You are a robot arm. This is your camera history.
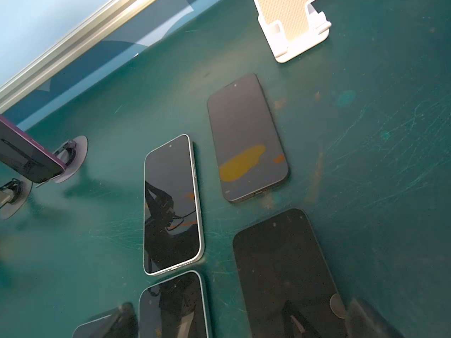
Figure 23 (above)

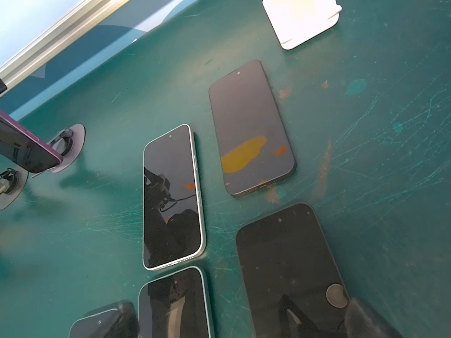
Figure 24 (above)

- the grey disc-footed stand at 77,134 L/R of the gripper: left
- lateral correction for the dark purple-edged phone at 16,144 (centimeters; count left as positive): +30.2
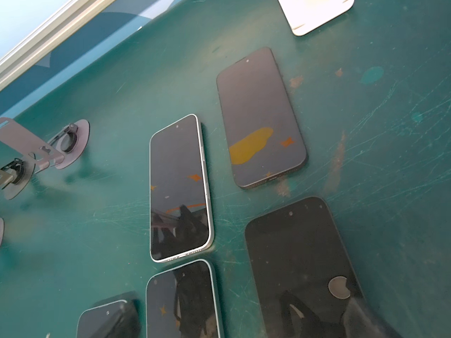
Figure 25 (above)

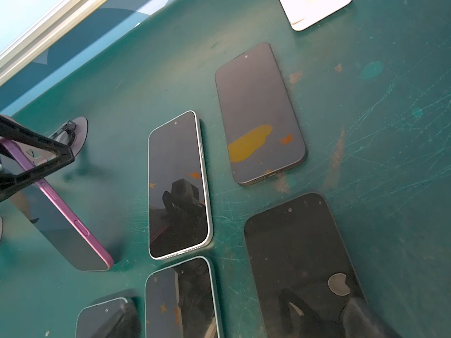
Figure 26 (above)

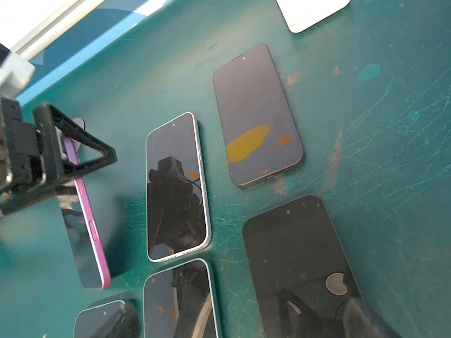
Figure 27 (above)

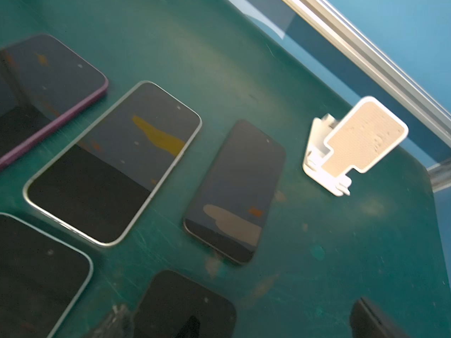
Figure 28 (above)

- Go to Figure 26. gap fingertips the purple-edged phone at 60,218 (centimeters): 20.8
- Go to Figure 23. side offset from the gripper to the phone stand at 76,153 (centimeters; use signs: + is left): +27.4
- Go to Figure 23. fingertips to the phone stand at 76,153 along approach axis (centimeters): 32.6
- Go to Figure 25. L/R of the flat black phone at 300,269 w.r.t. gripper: right
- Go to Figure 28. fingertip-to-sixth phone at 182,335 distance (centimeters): 9.2
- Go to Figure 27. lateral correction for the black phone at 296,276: right
